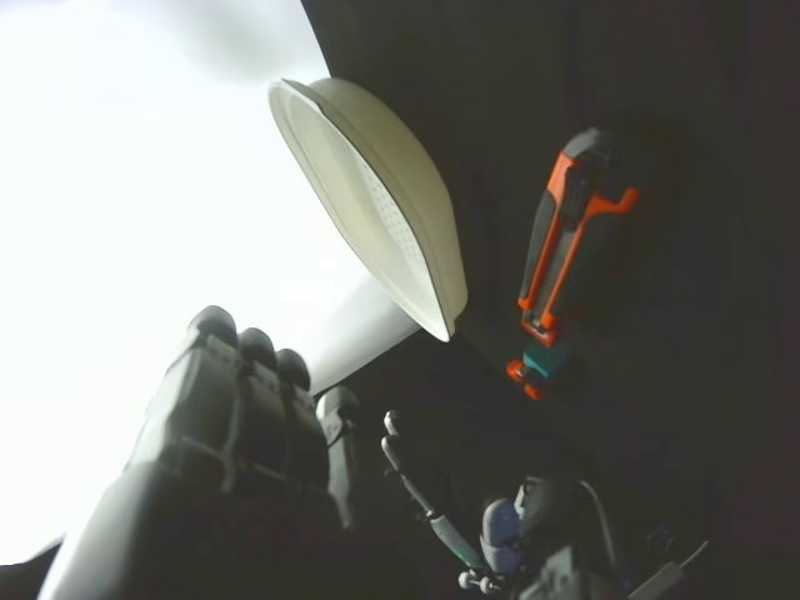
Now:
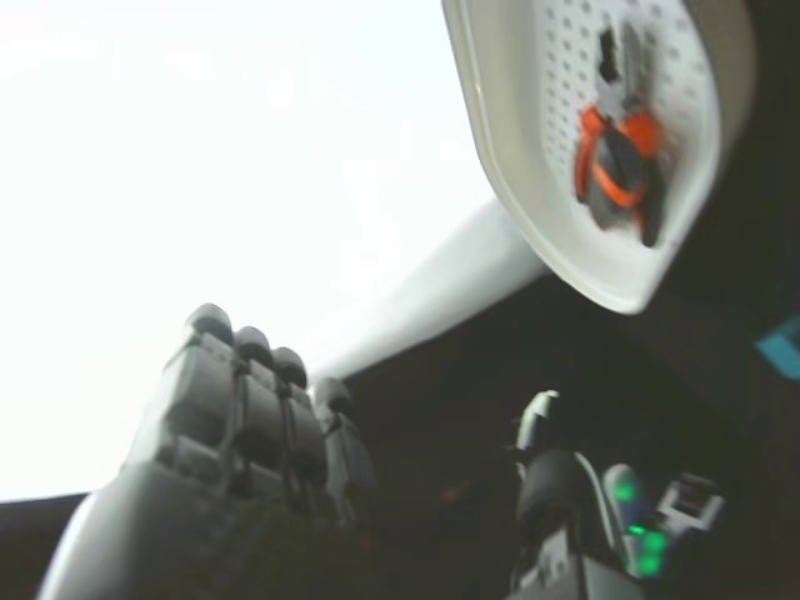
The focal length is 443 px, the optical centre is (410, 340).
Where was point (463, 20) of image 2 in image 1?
[302, 142]
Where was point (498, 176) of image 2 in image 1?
[355, 240]
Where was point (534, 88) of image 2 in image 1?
[364, 179]
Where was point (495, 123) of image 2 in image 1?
[344, 203]
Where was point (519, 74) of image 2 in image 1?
[352, 171]
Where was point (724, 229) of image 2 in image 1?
[479, 263]
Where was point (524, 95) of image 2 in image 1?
[360, 184]
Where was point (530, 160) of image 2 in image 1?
[377, 227]
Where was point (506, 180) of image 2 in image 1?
[362, 243]
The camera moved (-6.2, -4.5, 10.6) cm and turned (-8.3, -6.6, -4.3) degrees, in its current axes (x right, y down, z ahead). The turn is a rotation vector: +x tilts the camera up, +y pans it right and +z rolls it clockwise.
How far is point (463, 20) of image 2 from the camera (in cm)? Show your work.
In image 1: (302, 142)
Lens distortion: too large to triangulate
Depth ≈ 22.0 cm
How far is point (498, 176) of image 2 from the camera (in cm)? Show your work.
In image 1: (355, 240)
Lens distortion: small
With the camera's turn undone = (355, 240) rotated by (8.3, 6.6, 4.3) degrees = (415, 169)
Shift in x = 415 − 498 = -83 px
Pixels from centre = 415 − 410 = 5 px
Depth = (focal length × move right − pixels from centre × move ahead) / shift = (443 × (-6.2) − 5 × 10.6) / (-83) = (-2746.6 − 53) / (-83) = -2799.6 / (-83) = 33.7 cm
